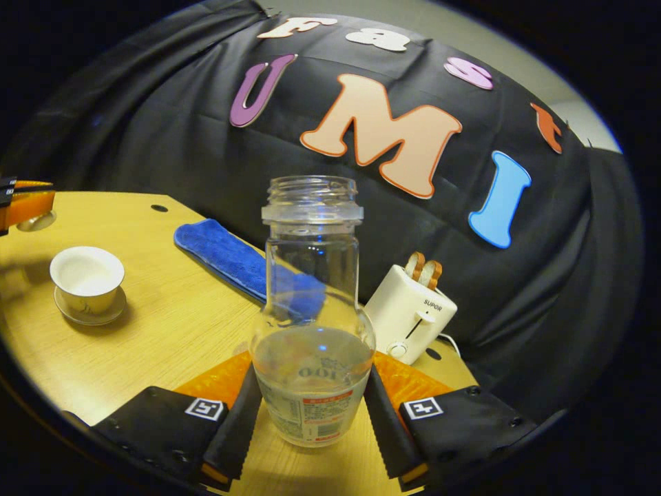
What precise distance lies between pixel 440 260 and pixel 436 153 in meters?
0.312

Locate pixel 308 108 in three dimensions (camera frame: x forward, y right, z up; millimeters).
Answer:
(494, -54, 442)

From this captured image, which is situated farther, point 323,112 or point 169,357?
point 323,112

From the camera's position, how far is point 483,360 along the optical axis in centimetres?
53.5

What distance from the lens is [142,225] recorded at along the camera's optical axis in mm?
396

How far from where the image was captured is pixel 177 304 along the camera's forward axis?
0.803 feet

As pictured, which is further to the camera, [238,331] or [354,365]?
[238,331]

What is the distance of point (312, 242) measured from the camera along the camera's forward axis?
8.4 cm

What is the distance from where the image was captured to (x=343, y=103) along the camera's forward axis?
474mm

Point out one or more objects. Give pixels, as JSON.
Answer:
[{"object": "teacup", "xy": [87, 276]}, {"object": "water bottle", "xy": [312, 331]}]

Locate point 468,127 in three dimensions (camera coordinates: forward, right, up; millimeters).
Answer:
(432, 393, 382)

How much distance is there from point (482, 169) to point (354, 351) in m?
0.613

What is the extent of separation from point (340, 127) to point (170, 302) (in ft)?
1.862

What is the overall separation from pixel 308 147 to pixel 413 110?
316 mm

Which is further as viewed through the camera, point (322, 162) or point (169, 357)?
point (322, 162)

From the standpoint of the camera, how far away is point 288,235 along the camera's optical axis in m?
0.085

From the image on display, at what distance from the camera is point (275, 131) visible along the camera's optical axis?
522 mm

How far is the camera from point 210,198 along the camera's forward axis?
60.2cm
